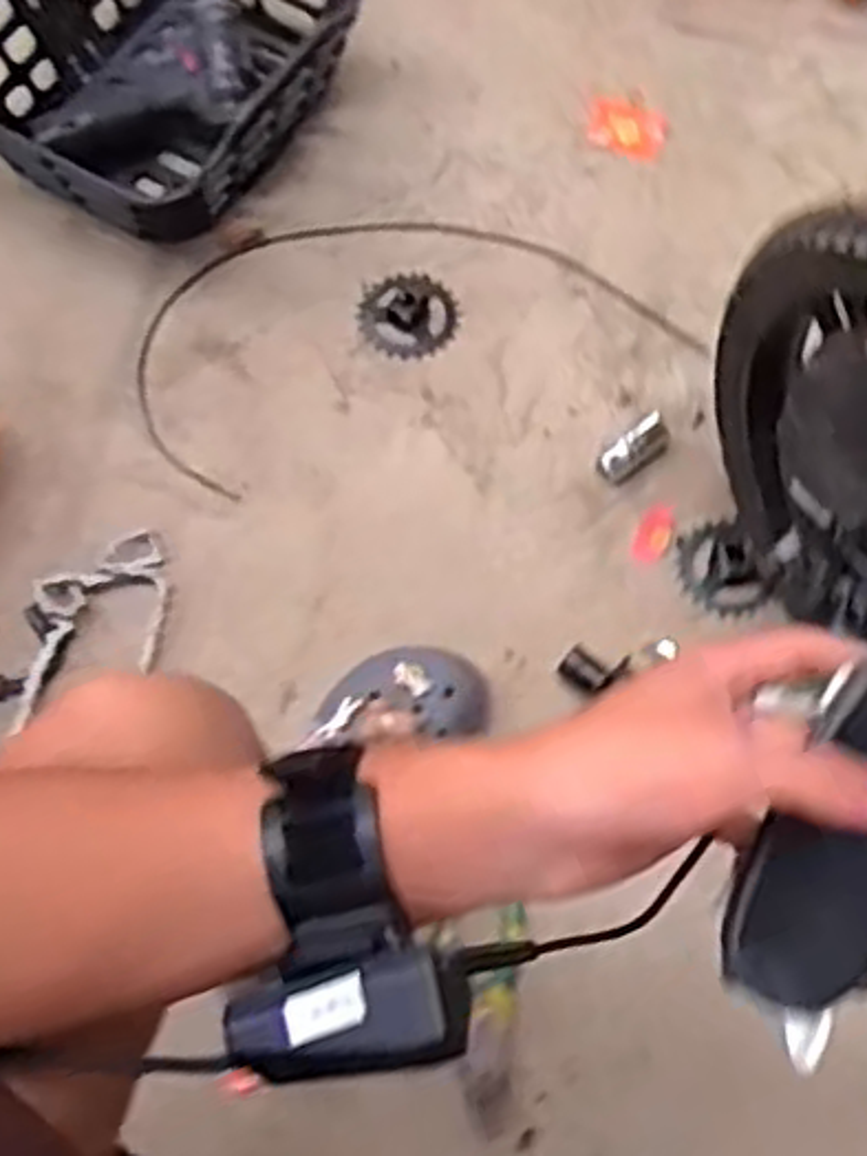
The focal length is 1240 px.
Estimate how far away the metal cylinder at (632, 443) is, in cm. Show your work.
Edge pixels: (601, 477), (666, 424)
Real size ≈ 7.1 cm
Size in pixels = √((666 − 601)² + (477 − 424)²) = 84 px
Depth = focal length × real size ÷ size in pixels = 1240 × 7.1 ÷ 84 = 104.8 cm
